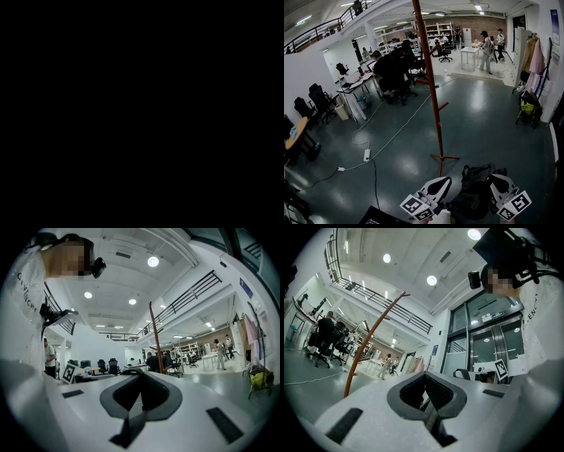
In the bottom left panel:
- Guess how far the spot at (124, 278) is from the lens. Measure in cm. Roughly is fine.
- Maybe 369cm.
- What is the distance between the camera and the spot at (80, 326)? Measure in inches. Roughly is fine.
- Around 163in.
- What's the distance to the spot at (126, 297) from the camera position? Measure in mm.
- Close to 5297mm.
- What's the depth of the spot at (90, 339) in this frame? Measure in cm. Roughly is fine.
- Roughly 429cm from the viewpoint.
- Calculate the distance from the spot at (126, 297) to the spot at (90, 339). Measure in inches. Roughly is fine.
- About 181in.
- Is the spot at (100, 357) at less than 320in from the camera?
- Yes.
